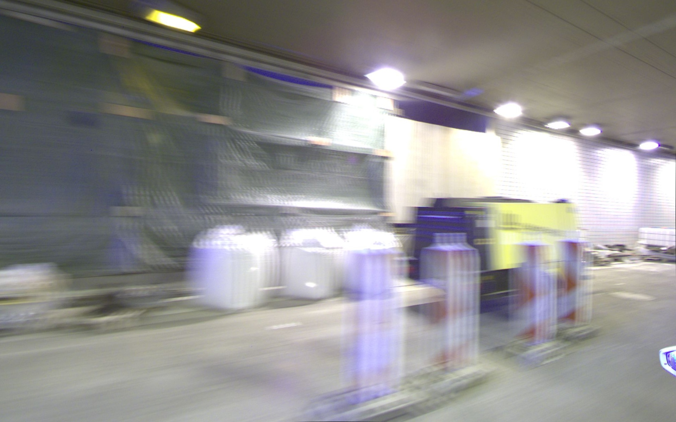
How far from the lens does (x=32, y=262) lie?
4.58 m

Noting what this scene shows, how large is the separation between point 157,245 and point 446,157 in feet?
23.6

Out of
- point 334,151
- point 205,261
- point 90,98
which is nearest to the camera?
point 205,261

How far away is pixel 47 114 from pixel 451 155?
856 centimetres

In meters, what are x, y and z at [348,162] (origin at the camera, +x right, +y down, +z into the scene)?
(0.18, -1.13, 7.94)

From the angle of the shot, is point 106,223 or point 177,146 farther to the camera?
point 177,146

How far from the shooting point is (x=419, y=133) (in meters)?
8.86

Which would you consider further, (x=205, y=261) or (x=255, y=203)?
(x=255, y=203)

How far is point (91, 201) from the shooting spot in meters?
5.50

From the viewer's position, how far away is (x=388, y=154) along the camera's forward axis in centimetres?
839

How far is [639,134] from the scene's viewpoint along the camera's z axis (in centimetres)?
1317

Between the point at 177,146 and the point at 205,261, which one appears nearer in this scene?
the point at 205,261

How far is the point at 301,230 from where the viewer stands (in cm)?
602

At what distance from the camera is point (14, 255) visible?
16.1 feet

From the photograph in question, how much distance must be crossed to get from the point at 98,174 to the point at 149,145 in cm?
88

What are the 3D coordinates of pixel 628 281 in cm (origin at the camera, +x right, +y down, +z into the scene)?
(660, 149, 793)

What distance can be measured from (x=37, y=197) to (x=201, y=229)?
2.32 meters

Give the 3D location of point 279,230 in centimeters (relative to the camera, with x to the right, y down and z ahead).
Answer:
(-122, 32, 694)

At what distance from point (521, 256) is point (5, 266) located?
21.3 feet

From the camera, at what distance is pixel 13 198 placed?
5.00 meters

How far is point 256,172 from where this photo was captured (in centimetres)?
691

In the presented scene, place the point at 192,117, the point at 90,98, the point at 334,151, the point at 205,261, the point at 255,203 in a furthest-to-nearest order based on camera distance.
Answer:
the point at 334,151 > the point at 255,203 > the point at 192,117 > the point at 90,98 > the point at 205,261

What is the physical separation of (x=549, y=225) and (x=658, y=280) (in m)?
5.03
